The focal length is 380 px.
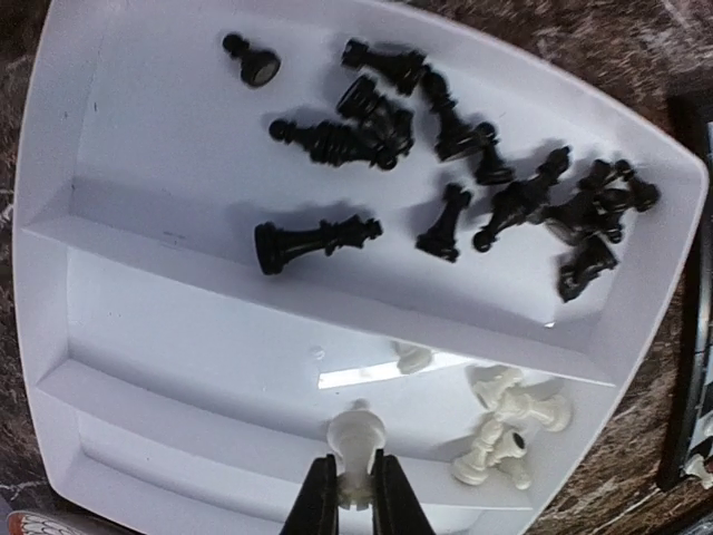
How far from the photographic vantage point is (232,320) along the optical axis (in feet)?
0.519

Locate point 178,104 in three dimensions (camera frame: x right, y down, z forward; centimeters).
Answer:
(-6.7, -6.5, 13.2)

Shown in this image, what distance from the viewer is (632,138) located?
0.387 ft

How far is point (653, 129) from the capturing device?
0.331ft

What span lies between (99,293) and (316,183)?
0.377ft

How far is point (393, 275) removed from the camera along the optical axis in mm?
153

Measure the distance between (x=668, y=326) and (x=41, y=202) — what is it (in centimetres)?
32.1

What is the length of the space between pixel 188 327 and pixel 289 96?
0.106m

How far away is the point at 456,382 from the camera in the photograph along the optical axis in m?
0.167

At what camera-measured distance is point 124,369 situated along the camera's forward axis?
166mm

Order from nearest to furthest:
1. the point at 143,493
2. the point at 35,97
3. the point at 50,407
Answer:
the point at 35,97 → the point at 50,407 → the point at 143,493

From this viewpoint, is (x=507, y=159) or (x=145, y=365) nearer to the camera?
(x=507, y=159)

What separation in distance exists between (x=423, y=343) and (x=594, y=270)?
0.278 feet

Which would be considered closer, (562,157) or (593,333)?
(562,157)

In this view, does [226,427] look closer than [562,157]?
No

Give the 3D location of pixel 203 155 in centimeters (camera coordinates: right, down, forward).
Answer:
(-5.6, -4.4, 13.8)

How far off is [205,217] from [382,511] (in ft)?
0.405

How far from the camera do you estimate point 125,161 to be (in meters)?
0.138

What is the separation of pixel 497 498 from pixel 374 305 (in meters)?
0.122

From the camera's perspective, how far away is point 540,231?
147mm

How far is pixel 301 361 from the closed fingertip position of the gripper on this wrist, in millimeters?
76

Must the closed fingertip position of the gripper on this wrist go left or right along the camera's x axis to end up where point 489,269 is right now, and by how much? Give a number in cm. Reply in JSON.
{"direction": "right", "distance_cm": 5.7}

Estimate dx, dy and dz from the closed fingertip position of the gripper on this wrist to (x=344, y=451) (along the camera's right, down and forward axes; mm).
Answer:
(-3, -6, 0)

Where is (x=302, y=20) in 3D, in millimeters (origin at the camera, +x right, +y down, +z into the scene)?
(-17, -92, 121)

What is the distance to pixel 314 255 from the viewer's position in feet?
0.492

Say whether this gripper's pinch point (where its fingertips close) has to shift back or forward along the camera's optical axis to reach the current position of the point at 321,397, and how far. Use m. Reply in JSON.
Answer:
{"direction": "forward", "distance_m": 0.077}

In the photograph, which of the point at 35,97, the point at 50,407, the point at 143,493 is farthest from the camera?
the point at 143,493
